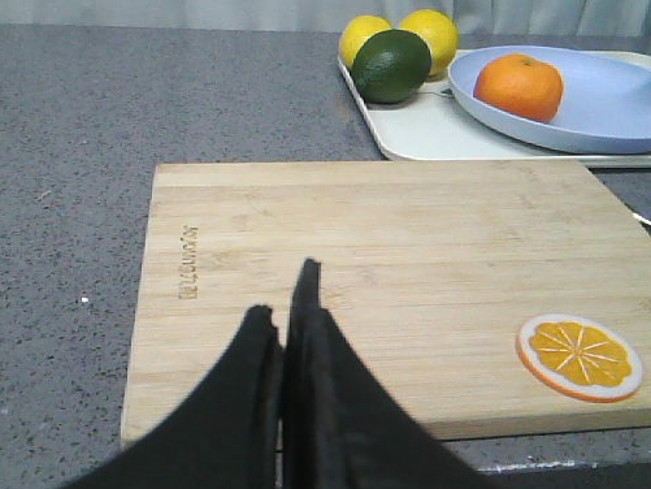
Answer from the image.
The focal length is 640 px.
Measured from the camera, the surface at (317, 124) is 57 cm away.
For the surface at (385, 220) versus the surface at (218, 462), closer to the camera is the surface at (218, 462).
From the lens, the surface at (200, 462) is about 7 cm away.
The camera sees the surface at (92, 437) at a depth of 29 cm.
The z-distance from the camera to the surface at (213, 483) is 6 cm.
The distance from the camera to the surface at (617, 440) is 31 cm.
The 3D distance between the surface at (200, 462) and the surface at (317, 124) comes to 52 cm.
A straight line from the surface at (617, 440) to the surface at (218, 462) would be 29 cm long.
